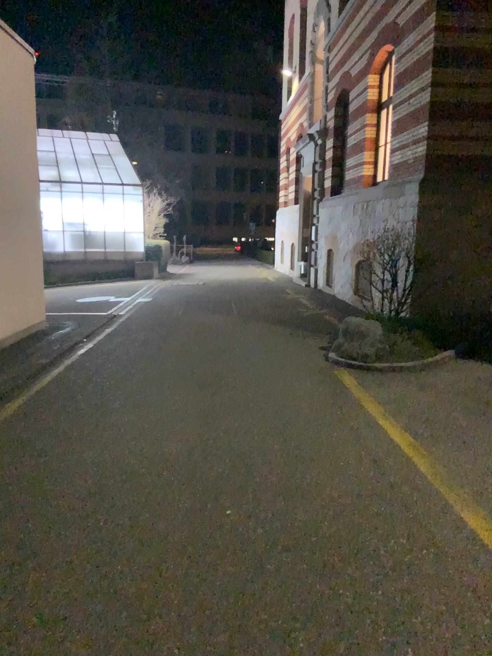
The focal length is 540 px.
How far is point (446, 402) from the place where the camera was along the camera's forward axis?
4.77 meters

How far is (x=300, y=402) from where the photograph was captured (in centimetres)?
488

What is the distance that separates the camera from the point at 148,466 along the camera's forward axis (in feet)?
11.8

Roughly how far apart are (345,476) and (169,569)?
1.35 metres

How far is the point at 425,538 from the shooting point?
271 cm

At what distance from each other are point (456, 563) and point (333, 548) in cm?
56

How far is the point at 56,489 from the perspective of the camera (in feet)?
10.9

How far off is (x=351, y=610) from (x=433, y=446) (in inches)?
75.1

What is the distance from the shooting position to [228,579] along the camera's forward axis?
7.93 ft

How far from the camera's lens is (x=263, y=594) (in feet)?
7.58

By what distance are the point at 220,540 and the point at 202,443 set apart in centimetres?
129

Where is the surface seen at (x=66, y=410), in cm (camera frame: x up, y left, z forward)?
(-77, 155, 472)

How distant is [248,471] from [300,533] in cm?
78

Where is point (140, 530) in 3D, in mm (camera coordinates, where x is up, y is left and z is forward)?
(-1087, 540, 2826)

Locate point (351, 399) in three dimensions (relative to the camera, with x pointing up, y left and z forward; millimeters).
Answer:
(-711, -955, 4906)

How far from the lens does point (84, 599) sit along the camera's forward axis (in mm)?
2291

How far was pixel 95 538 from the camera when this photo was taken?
2.77 metres
